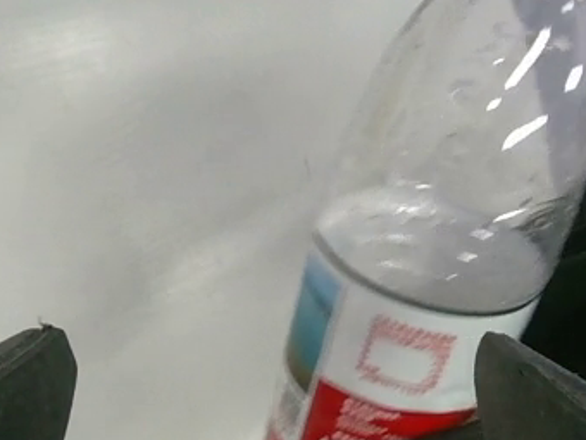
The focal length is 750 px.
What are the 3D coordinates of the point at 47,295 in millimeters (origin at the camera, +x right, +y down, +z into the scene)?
(-126, 39, 384)

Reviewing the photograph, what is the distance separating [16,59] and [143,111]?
0.243ft

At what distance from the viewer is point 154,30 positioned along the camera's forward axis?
430 mm

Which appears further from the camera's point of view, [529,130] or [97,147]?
[97,147]

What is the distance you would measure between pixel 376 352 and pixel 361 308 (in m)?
0.01

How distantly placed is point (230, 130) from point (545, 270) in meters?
0.29

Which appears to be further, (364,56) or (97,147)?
(364,56)

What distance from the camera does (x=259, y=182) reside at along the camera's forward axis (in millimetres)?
476

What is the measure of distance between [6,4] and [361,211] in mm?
261

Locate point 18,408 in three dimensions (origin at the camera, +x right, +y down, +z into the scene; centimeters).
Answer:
(-4.5, 3.1, 12.0)

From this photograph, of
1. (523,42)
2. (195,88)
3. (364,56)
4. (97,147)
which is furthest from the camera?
(364,56)

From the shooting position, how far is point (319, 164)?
51.1 cm

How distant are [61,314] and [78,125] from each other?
10.0 cm

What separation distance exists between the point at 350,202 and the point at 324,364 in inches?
1.81

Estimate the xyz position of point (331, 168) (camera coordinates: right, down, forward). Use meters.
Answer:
(0.027, -0.035, 0.518)

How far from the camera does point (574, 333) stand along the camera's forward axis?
0.26m

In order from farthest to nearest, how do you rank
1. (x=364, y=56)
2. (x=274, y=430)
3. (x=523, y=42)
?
1. (x=364, y=56)
2. (x=274, y=430)
3. (x=523, y=42)

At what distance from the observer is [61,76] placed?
15.46 inches

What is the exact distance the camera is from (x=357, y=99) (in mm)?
536

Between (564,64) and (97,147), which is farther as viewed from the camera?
(97,147)

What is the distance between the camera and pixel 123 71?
0.42 metres

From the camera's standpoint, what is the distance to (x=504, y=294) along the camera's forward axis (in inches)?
7.71

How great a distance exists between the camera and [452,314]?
193mm
